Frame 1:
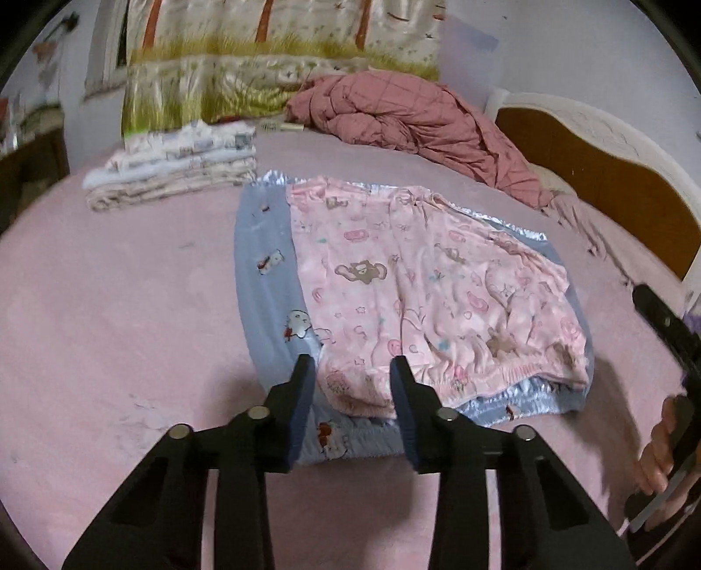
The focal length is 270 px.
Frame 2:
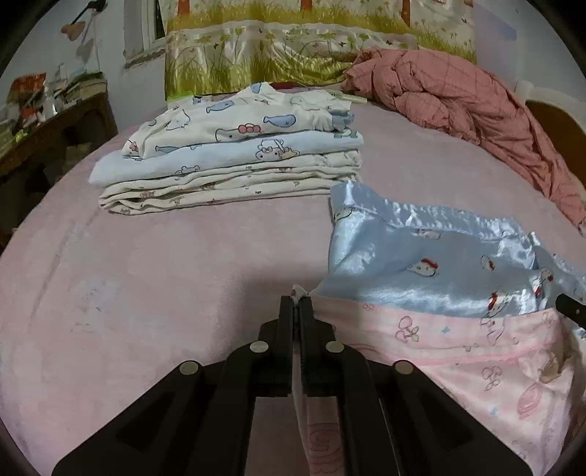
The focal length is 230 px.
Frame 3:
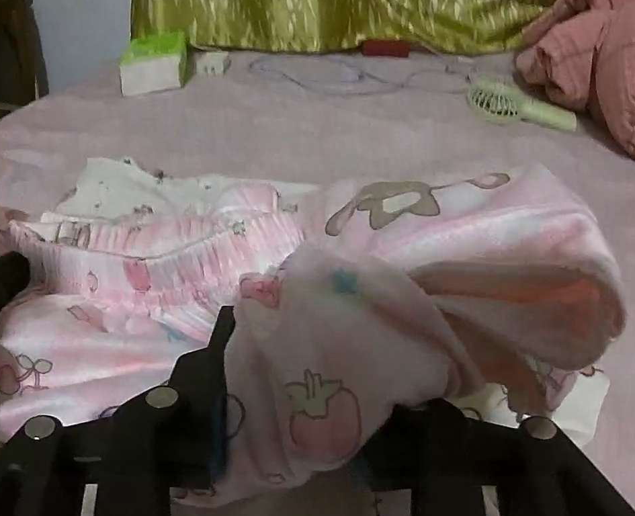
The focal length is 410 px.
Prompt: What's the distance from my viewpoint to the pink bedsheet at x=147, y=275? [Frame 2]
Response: 6.4 in

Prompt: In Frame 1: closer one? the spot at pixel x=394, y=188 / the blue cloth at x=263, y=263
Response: the blue cloth at x=263, y=263

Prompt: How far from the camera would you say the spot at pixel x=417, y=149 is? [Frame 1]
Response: 32.6 in

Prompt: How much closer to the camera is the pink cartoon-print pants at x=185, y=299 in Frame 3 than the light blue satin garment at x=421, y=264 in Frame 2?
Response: 1.2 in

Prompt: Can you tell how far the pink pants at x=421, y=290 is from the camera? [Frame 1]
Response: 9.8 in

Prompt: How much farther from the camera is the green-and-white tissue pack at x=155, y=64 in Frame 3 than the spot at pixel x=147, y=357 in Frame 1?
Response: 14.7 in

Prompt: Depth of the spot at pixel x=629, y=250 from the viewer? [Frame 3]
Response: 11.8 in

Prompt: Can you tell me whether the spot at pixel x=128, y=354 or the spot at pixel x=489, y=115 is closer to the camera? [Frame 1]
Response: the spot at pixel x=128, y=354

